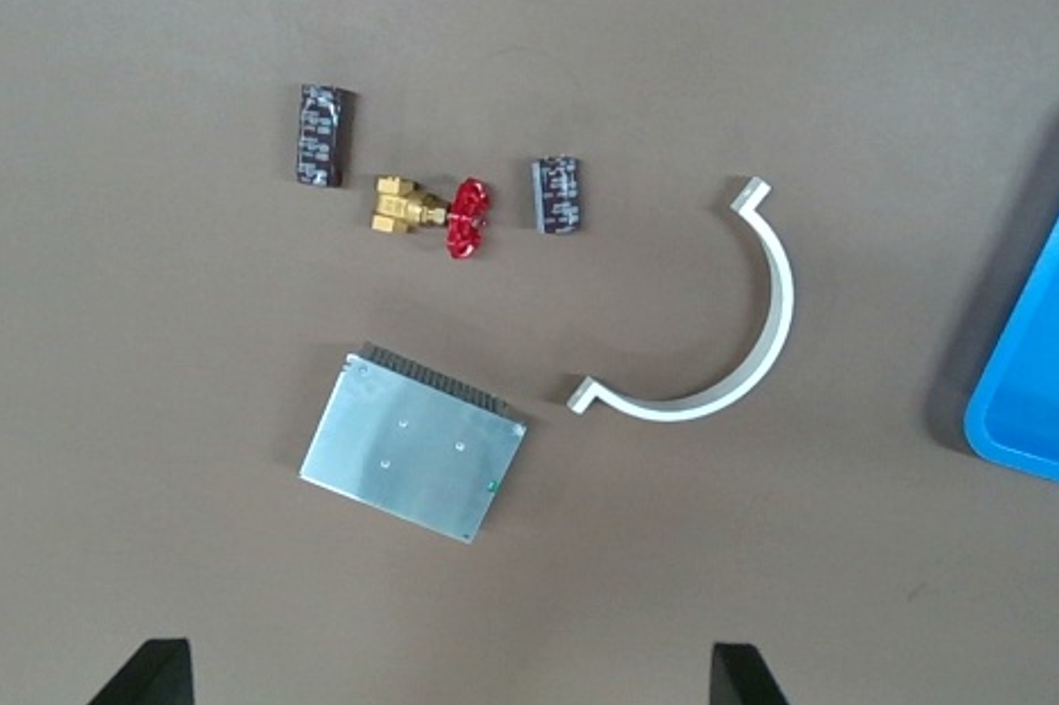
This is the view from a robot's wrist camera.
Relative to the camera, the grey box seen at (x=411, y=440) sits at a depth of 601 mm.
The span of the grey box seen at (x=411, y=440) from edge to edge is 130 mm.
